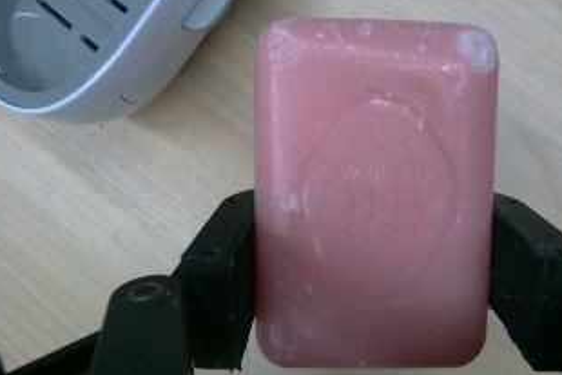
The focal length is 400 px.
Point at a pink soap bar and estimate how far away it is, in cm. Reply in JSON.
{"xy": [377, 87], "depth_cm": 7.7}
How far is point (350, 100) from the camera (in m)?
0.078
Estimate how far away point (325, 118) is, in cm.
7.8
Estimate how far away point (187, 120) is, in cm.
17.0
